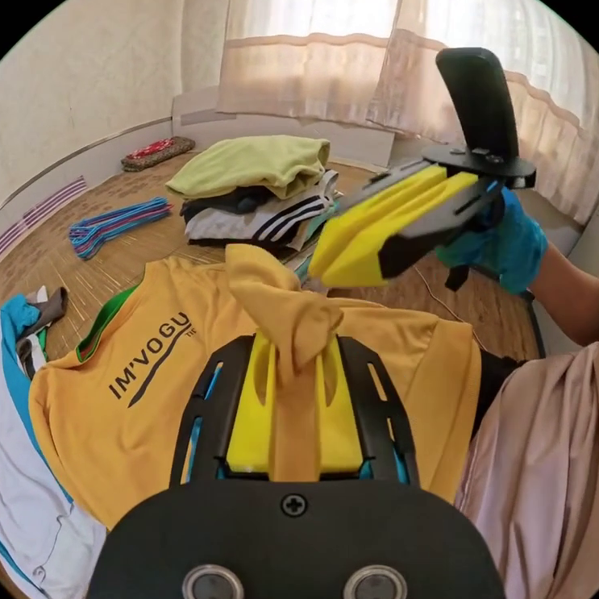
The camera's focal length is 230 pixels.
Input: Is point column 188, row 151 out past 30 in from the camera? (yes/no)
Output: yes
Input: Is point column 488, row 397 out past 4.5 in from the camera? (yes/no)
Output: yes
Input: Is point column 333, row 126 out past 90 in from the camera? (yes/no)
Output: no
Input: Is point column 129, row 352 out past 17 in from the camera? (yes/no)
Output: no
Input: Is point column 417, row 336 out past 20 in from the camera? (yes/no)
Output: no
